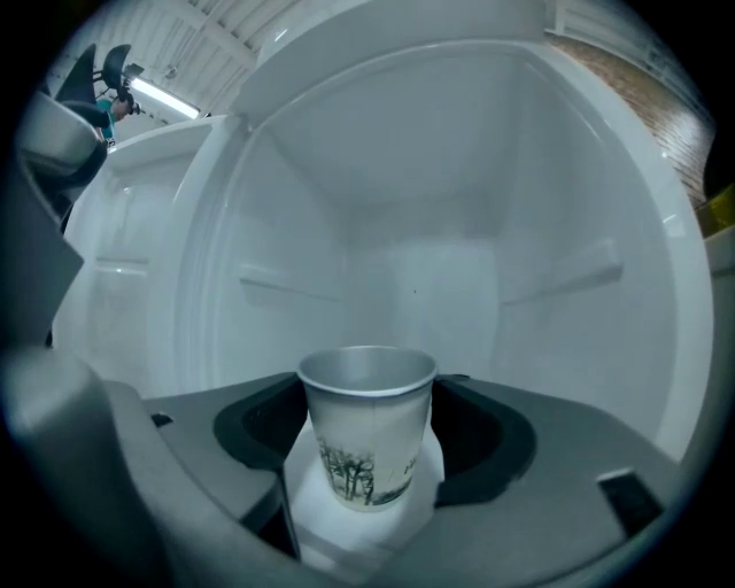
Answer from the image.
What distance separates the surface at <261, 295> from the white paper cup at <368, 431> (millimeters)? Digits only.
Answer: 134
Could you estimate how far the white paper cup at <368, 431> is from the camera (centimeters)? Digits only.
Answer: 5.8
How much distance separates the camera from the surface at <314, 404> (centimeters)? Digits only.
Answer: 6.6
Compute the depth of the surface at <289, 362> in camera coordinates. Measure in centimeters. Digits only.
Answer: 16.0
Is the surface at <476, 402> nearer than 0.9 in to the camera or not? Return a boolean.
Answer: False
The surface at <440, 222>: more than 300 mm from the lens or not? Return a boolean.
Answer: False
